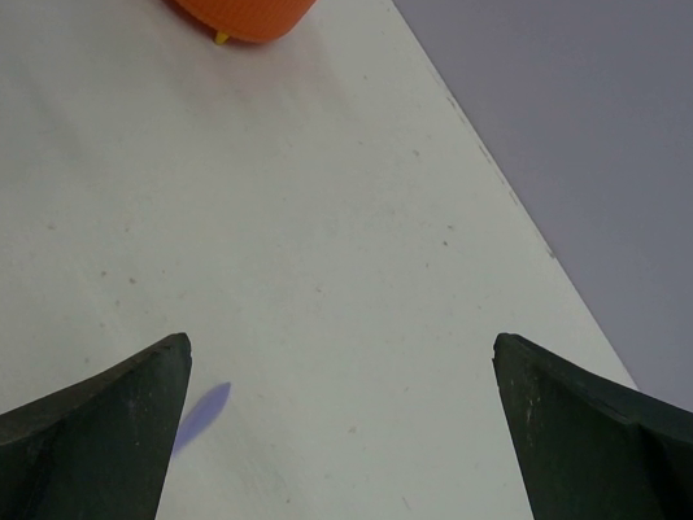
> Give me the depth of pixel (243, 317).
32.6 cm
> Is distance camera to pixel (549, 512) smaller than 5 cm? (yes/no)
no
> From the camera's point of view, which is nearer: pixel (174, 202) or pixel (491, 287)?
pixel (174, 202)
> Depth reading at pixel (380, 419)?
35.9 cm
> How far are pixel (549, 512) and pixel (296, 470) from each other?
21.7 cm
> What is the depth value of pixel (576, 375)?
10.6 cm
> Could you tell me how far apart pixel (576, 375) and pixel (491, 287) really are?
43.4 cm
